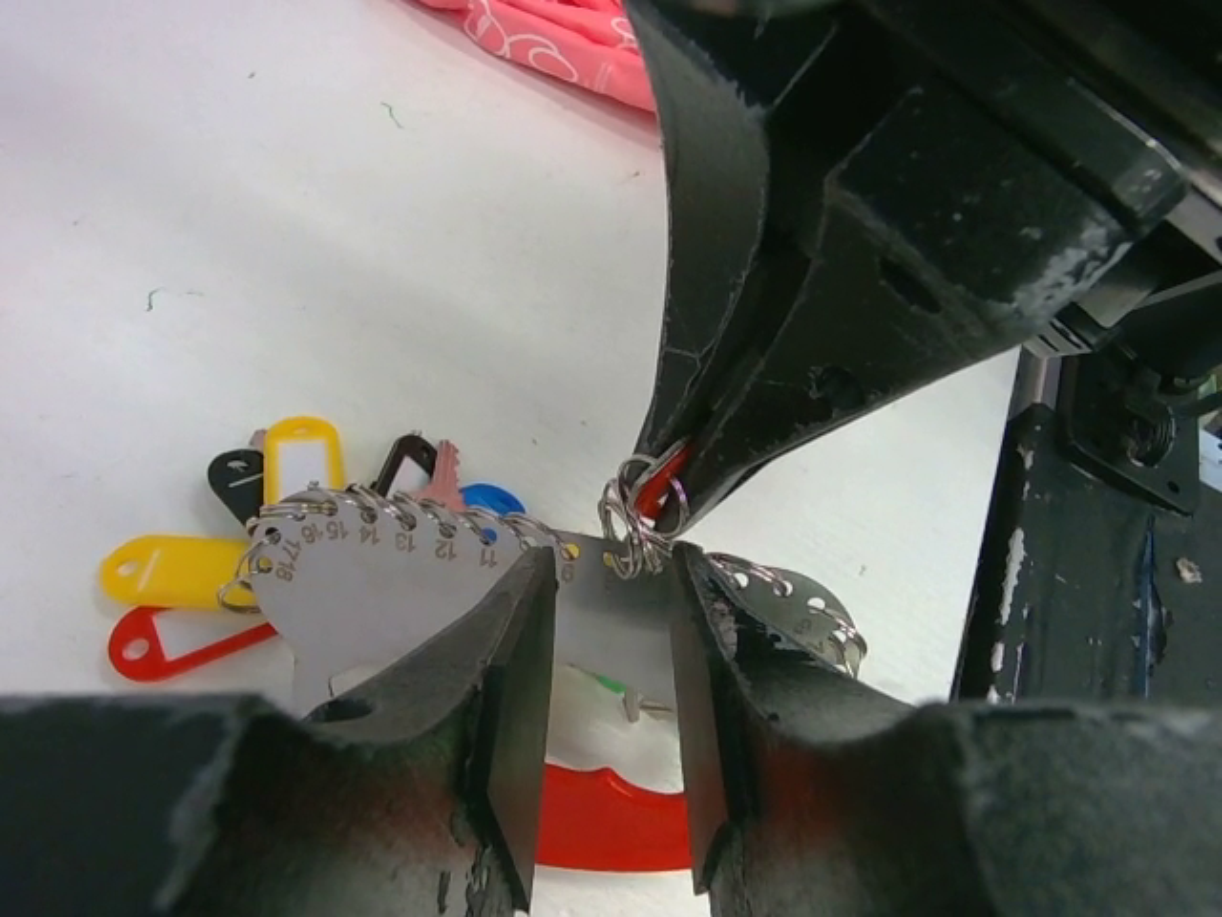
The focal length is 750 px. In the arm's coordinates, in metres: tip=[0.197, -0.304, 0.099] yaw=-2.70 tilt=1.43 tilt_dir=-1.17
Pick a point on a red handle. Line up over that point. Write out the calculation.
Red handle: pixel (604, 826)
Spot straight below the gripper: (610, 553)
Gap right in the picture ≈ 0.015 m
Gap up in the picture ≈ -0.044 m
Picture right, in the arm's axes = (cos(yaw), sin(yaw)) = (cos(-2.70), sin(-2.70)) = (-0.904, -0.427)
Picture up, in the arm's axes = (-sin(yaw), cos(yaw)) = (0.427, -0.904)
Move = gap right × picture right + gap up × picture up = 0.015 × (-0.904, -0.427) + (-0.044) × (0.427, -0.904) = (-0.032, 0.033) m
Target = tip + move = (0.197, -0.304) + (-0.032, 0.033) = (0.165, -0.271) m
Distance to move = √((-0.032)² + 0.033²) = 0.046 m
Lined up before moving (within 0.02 m)? 0.046 ≥ 0.02, so no
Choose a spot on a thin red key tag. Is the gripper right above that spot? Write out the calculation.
Thin red key tag: pixel (138, 650)
Spot straight below the gripper: (610, 553)
Gap right in the picture ≈ -0.108 m
Gap up in the picture ≈ -0.002 m
Picture right, in the arm's axes = (cos(yaw), sin(yaw)) = (cos(-2.70), sin(-2.70)) = (-0.904, -0.427)
Picture up, in the arm's axes = (-sin(yaw), cos(yaw)) = (0.427, -0.904)
Move = gap right × picture right + gap up × picture up = -0.108 × (-0.904, -0.427) + (-0.002) × (0.427, -0.904) = (0.097, 0.048) m
Target = tip + move = (0.197, -0.304) + (0.097, 0.048) = (0.294, -0.256) m
Distance to move = √(0.097² + 0.048²) = 0.108 m
Lined up (within 0.02 m)? 0.108 ≥ 0.02, so no
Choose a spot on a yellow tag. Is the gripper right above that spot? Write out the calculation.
Yellow tag: pixel (176, 572)
Spot straight below the gripper: (610, 553)
Gap right in the picture ≈ -0.102 m
Gap up in the picture ≈ 0.017 m (measured parallel to the ground, though from here the point appears below the landing spot)
Picture right, in the arm's axes = (cos(yaw), sin(yaw)) = (cos(-2.70), sin(-2.70)) = (-0.904, -0.427)
Picture up, in the arm's axes = (-sin(yaw), cos(yaw)) = (0.427, -0.904)
Move = gap right × picture right + gap up × picture up = -0.102 × (-0.904, -0.427) + 0.017 × (0.427, -0.904) = (0.099, 0.028) m
Target = tip + move = (0.197, -0.304) + (0.099, 0.028) = (0.296, -0.276) m
Distance to move = √(0.099² + 0.028²) = 0.103 m
Lined up (within 0.02 m)? 0.103 ≥ 0.02, so no
